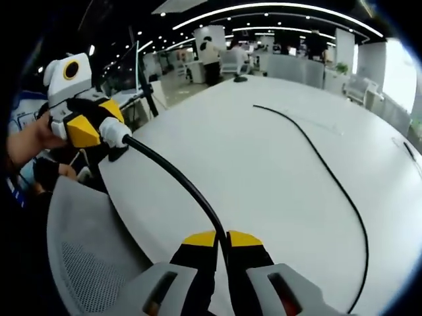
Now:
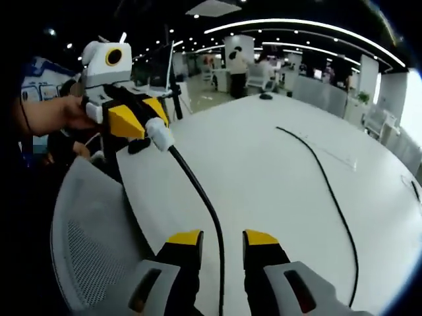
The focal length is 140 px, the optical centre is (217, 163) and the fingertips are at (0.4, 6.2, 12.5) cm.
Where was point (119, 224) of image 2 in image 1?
[111, 235]
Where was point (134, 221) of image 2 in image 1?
[125, 229]
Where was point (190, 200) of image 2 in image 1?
[175, 196]
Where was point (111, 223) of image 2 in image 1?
[102, 236]
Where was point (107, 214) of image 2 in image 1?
[97, 227]
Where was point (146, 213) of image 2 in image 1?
[133, 219]
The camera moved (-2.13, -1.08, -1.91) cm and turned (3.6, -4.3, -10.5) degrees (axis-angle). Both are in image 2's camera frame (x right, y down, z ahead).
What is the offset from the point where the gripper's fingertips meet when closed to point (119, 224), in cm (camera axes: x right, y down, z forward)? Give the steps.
In image 1: (111, 235)
Lens distortion: too large to triangulate
Depth ≈ 23.0 cm
Right of the camera ≈ -21.5 cm
Down from the camera ≈ 13.5 cm
Offset = (right, down, depth) - fingertips = (-21.5, 13.5, 23.0) - (0.4, 6.2, 12.5) = (-21.9, 7.3, 10.5) cm
Between the fingers? no
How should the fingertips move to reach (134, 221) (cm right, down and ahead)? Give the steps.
In image 1: (125, 229)
Lens distortion: too large to triangulate
Depth ≈ 26.7 cm
Right of the camera ≈ -19.4 cm
Down from the camera ≈ 13.7 cm
Offset = (right, down, depth) - fingertips = (-19.4, 13.7, 26.7) - (0.4, 6.2, 12.5) = (-19.8, 7.5, 14.2) cm
Between the fingers? no
